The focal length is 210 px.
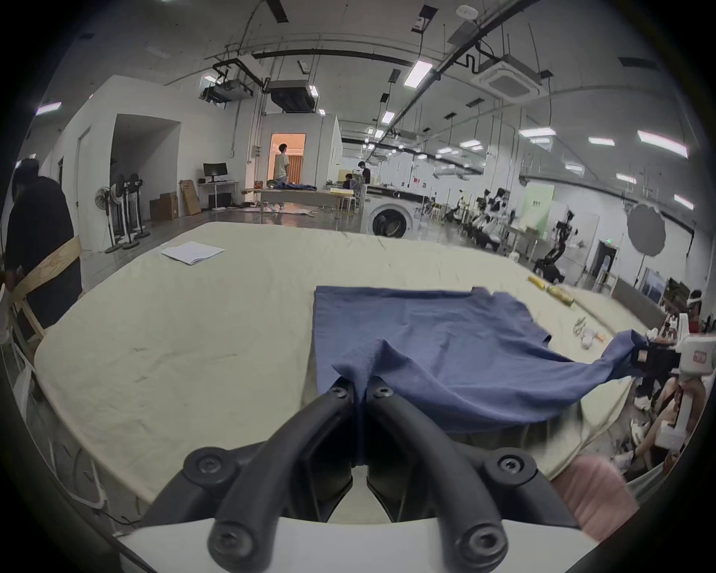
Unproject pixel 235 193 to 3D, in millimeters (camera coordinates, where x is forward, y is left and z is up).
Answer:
(5210, 3664, 2774)

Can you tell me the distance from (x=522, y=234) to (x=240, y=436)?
5.786 metres

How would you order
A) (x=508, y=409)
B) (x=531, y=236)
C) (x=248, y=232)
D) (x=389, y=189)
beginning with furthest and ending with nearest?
(x=531, y=236)
(x=389, y=189)
(x=248, y=232)
(x=508, y=409)

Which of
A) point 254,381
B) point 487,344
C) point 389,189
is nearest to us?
point 254,381

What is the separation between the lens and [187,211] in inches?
148.55

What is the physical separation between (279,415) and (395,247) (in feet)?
2.755

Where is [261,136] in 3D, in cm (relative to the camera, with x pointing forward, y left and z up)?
(511.7, 308.5, 477.1)

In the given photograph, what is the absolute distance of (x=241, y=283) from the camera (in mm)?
470

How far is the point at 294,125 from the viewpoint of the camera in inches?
202.44

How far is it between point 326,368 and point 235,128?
23.715ft

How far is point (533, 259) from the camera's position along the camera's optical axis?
168.46 inches

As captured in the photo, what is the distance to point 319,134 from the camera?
5386mm

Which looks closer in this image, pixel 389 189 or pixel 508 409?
pixel 508 409

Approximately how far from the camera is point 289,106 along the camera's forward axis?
14.475 feet

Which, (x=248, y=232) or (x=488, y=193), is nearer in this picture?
(x=248, y=232)

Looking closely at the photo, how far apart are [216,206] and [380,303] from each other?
584.5 centimetres

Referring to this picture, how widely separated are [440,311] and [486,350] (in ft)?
0.474

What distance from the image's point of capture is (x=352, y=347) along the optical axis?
0.341 metres

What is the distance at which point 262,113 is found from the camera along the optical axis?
4637 mm

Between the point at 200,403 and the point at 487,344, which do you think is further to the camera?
the point at 487,344

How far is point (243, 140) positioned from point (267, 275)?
21.884 feet

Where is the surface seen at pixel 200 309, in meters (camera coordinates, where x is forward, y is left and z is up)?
(0.356, 0.327, -0.045)

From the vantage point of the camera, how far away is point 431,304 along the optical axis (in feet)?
1.650
